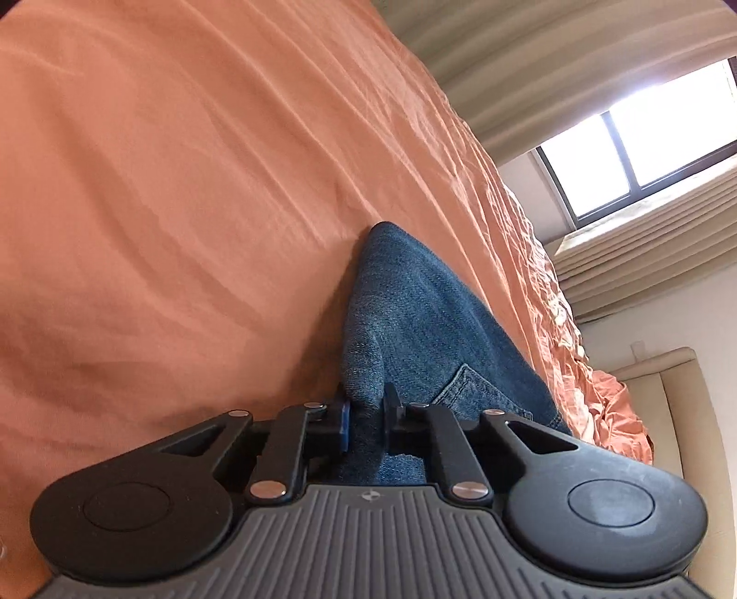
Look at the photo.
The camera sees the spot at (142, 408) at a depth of 8.5 cm.
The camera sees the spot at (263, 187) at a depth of 15.8 cm.
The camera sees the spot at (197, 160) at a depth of 13.1 cm.
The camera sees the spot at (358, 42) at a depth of 37.5 cm.
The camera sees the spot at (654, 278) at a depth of 145.2 cm.
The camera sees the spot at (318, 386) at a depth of 14.7 cm.
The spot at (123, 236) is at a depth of 9.6 cm.
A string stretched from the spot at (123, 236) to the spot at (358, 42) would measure 44.9 cm.
